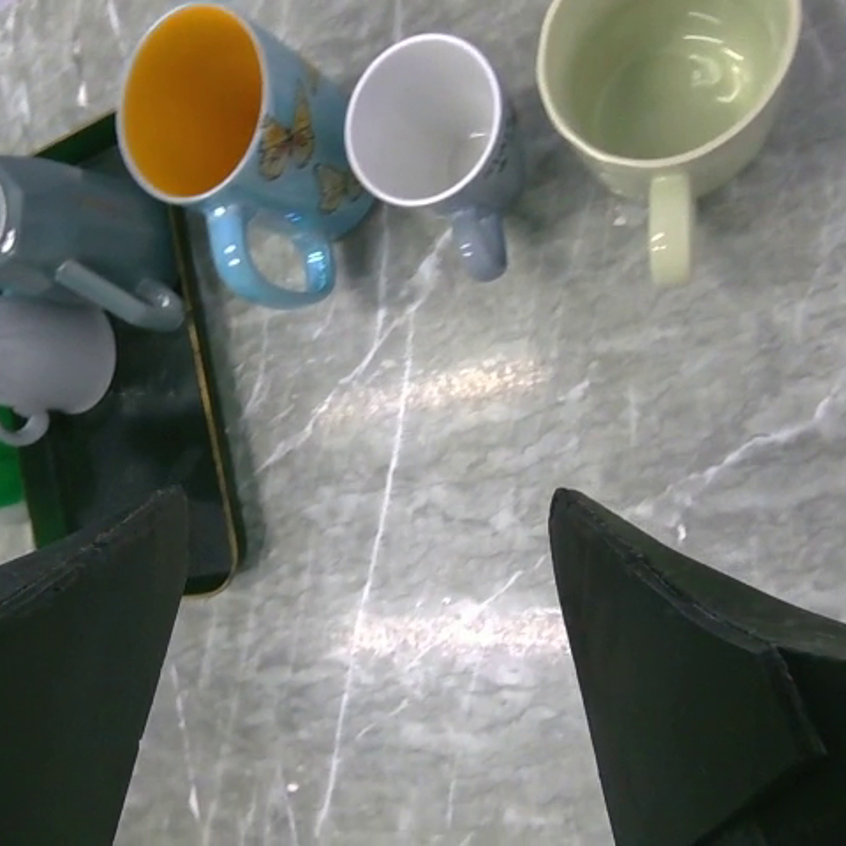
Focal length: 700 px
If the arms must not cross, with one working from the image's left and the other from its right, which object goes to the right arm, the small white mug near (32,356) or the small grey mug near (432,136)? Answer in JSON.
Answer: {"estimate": "the small grey mug"}
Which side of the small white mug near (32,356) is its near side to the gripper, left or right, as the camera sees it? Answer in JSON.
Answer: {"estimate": "right"}
